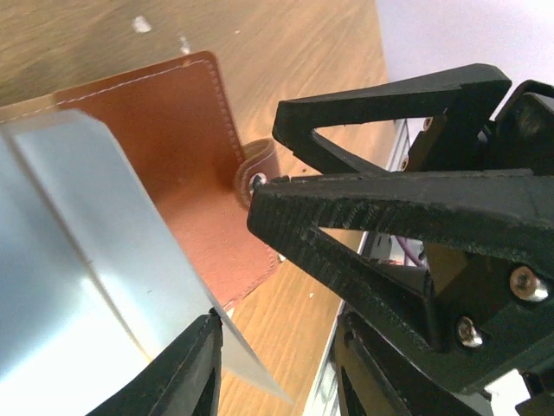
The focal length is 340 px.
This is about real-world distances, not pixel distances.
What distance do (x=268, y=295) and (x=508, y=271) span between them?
15.4 centimetres

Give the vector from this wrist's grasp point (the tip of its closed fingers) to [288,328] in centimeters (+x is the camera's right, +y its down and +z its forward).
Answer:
(0.8, 4.7, 14.1)

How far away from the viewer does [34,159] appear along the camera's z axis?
0.096 metres

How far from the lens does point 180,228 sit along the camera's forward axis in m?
0.135

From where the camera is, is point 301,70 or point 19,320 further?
point 301,70

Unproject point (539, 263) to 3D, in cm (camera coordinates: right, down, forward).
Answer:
(5.1, 1.0, 6.5)

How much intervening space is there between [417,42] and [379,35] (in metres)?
0.069

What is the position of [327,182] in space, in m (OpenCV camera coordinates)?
(0.012, -0.007, 0.081)

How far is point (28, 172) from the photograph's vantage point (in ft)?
0.315

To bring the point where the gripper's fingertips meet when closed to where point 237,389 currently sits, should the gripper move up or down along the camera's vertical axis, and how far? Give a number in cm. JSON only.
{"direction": "down", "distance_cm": 6.5}

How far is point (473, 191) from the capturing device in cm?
7.1

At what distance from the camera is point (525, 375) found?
3.63 inches

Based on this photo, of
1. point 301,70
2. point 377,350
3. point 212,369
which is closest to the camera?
point 377,350

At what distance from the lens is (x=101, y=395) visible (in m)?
0.119

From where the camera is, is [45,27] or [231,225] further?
[231,225]

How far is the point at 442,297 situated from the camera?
0.317 ft

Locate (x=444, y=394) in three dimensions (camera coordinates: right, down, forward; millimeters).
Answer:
(27, 29, 54)

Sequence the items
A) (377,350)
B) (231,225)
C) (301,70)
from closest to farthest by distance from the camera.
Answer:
1. (377,350)
2. (231,225)
3. (301,70)

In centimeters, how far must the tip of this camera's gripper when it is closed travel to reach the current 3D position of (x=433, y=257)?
5.8

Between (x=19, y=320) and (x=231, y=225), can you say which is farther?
(x=231, y=225)

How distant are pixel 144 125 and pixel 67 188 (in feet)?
0.102

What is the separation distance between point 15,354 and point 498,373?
0.130m

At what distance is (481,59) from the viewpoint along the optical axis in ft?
1.420

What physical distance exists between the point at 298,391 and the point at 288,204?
220 millimetres

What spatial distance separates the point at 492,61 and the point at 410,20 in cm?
11.8

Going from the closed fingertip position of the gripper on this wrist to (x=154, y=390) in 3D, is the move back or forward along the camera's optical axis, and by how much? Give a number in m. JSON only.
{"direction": "back", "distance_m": 0.038}

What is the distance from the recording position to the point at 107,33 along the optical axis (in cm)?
11.7
